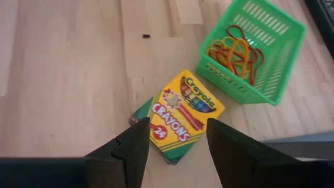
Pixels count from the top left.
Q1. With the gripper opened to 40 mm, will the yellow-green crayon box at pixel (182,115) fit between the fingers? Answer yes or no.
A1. No.

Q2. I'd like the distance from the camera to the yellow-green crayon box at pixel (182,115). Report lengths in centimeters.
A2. 19.9

